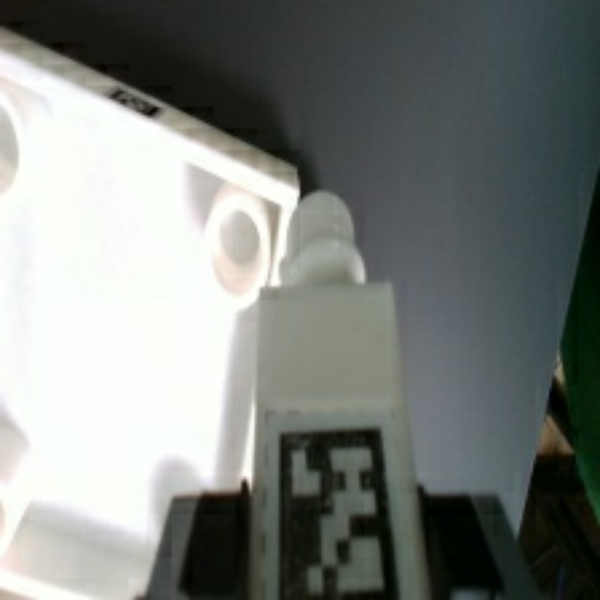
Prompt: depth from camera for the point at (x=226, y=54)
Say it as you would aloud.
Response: Twenty-two centimetres

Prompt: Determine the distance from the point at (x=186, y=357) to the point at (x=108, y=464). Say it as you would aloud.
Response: Six centimetres

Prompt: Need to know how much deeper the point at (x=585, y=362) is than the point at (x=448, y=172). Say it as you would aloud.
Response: Twenty-eight centimetres

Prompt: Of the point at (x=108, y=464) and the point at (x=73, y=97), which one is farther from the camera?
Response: The point at (x=108, y=464)

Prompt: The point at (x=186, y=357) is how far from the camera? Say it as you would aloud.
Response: Twenty-four centimetres

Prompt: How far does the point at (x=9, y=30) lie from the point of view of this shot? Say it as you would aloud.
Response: Twenty-one centimetres

